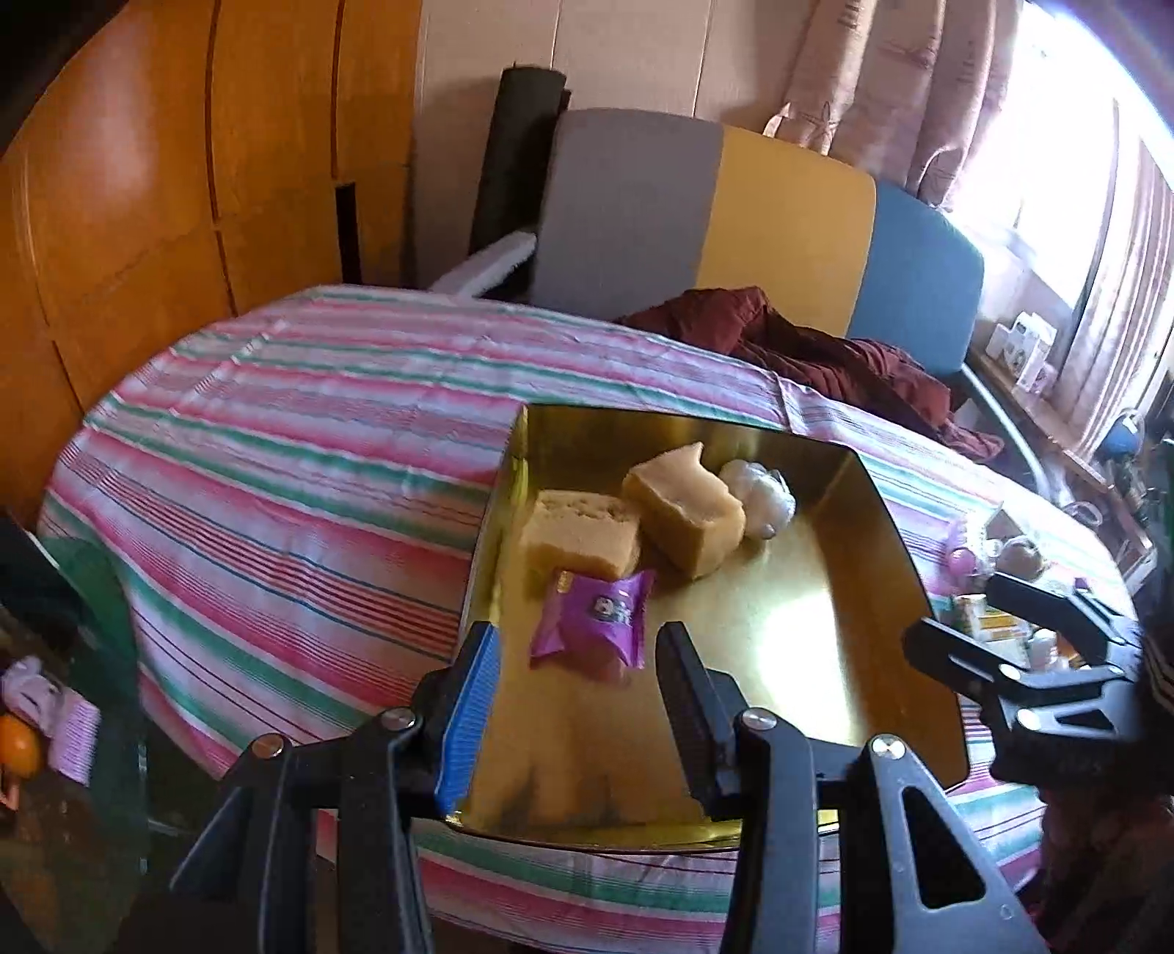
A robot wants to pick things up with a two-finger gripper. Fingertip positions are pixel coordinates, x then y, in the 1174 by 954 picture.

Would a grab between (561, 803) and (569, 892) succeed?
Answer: Yes

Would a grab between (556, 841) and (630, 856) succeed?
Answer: No

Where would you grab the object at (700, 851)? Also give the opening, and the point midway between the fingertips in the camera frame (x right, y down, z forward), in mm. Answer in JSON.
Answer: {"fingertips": [[591, 876], [597, 822]], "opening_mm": 26, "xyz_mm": [7, 143, 154]}

